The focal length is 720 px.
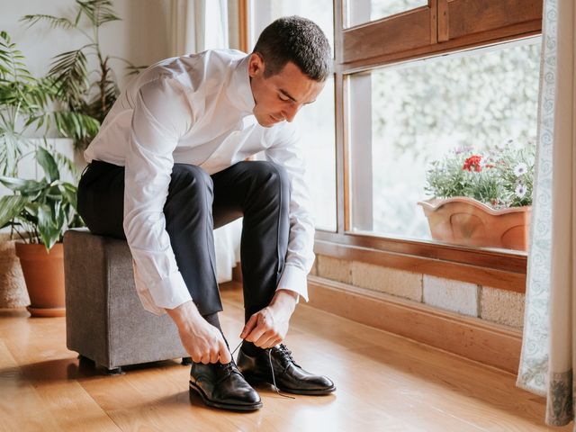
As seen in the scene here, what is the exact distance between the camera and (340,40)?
269 cm

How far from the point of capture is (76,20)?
3.54m

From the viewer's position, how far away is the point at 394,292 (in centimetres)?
248

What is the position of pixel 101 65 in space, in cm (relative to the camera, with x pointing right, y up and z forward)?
(-93, 75, 360)

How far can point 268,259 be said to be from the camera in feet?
5.77

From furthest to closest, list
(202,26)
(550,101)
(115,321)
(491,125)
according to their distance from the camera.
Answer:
(202,26) > (491,125) > (115,321) > (550,101)

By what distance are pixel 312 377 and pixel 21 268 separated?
173 centimetres

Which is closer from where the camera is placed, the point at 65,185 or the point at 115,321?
the point at 115,321

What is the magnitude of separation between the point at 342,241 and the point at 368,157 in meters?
0.33

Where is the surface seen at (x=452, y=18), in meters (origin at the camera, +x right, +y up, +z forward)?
(0.49, 0.59, 2.17)

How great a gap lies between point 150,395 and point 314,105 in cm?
157

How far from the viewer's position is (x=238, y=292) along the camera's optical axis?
3252 mm

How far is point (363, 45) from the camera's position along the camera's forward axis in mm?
2570

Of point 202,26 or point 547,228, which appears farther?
point 202,26

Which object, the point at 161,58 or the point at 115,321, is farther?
the point at 161,58

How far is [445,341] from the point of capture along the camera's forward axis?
7.20 feet

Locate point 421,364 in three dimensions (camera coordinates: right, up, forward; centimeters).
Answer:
(38, -42, 205)

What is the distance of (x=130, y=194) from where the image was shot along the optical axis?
62.8 inches

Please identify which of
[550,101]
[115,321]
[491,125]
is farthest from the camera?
[491,125]

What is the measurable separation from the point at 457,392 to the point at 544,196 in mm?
559

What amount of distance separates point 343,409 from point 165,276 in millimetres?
506

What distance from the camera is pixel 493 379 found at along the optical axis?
190 cm

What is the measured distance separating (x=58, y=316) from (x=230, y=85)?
1.48m
